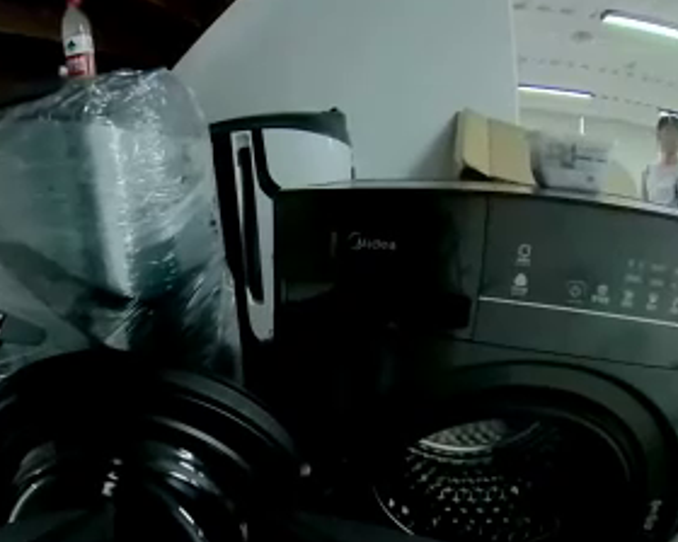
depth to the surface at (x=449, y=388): 39 centimetres.
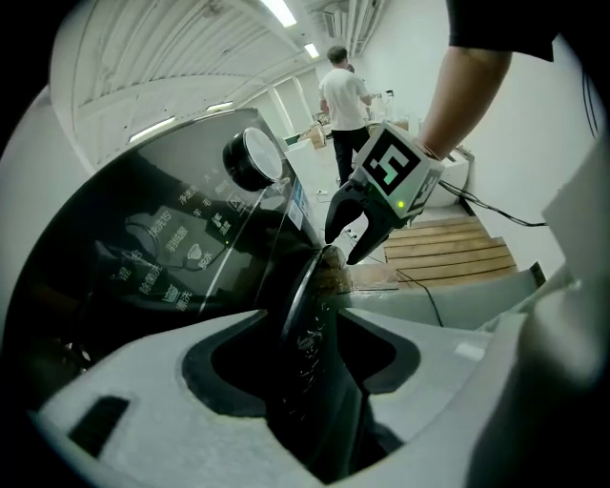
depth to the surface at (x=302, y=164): 271 centimetres.
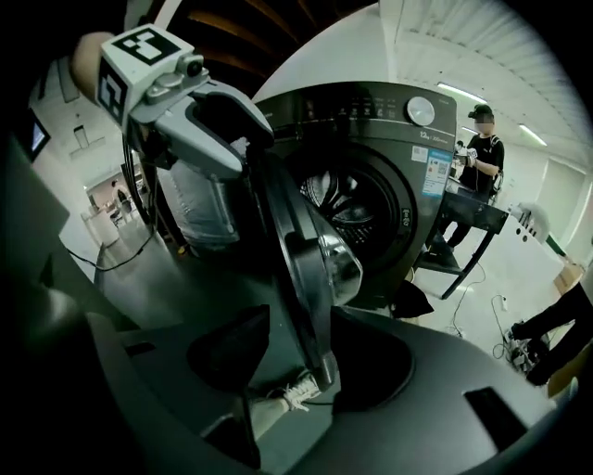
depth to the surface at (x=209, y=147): 10 centimetres.
